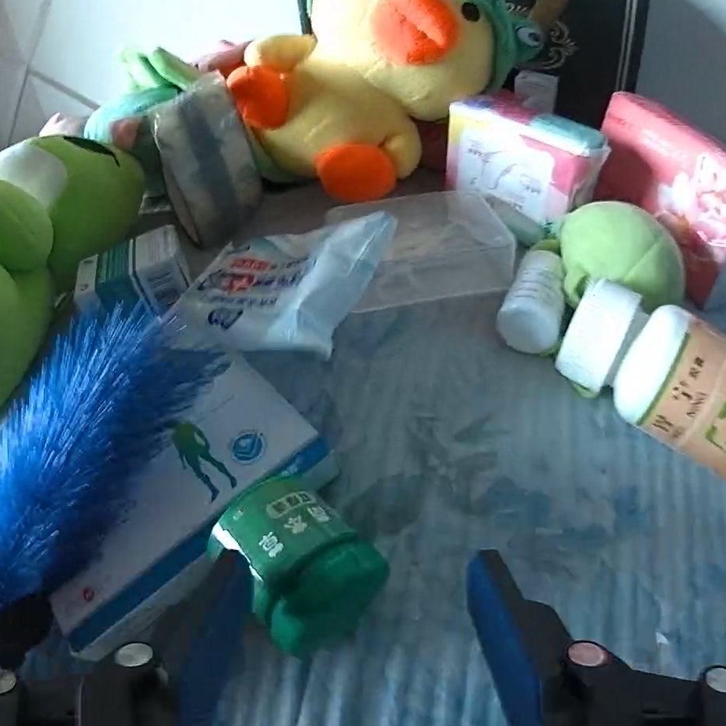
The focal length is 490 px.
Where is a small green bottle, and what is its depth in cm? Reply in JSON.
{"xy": [318, 575], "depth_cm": 12.2}
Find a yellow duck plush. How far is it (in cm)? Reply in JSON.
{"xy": [414, 29], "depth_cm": 17.3}
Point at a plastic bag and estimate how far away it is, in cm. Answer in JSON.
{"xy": [274, 291], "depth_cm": 17.5}
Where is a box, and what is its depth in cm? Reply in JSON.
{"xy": [720, 203], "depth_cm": 17.0}
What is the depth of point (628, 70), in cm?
24.9
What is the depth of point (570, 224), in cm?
19.3
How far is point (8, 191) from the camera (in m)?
0.15
